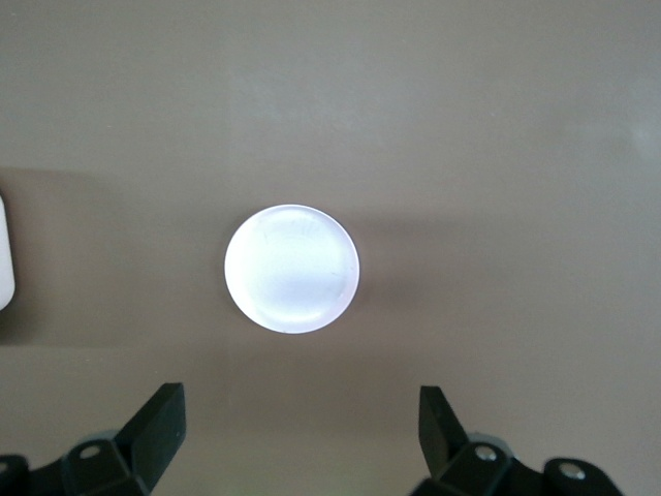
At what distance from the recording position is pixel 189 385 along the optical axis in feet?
2.00

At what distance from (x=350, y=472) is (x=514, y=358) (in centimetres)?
32.0

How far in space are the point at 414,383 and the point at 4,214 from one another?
24.70 inches

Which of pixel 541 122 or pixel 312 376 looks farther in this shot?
pixel 312 376

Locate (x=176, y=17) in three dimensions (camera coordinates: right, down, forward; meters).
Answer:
(-0.197, -0.292, 0.496)

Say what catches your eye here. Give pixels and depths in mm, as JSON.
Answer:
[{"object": "pale pink plate", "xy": [291, 269], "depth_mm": 568}]

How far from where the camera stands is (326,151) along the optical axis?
53.4 cm

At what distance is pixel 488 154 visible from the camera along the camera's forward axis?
1.765 feet

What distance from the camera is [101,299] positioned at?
57.8 centimetres

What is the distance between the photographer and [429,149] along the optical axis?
1.758 feet

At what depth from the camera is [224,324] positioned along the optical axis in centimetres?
58.8

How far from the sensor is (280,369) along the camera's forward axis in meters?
0.60

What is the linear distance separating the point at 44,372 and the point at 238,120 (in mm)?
482

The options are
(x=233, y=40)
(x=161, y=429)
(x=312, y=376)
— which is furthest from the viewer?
(x=312, y=376)

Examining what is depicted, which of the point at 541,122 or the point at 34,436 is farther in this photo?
the point at 34,436

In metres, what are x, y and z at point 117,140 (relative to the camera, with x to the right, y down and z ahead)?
(-0.287, -0.146, 0.528)

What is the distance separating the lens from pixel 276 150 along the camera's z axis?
53.3 cm

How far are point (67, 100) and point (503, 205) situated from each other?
0.60 meters
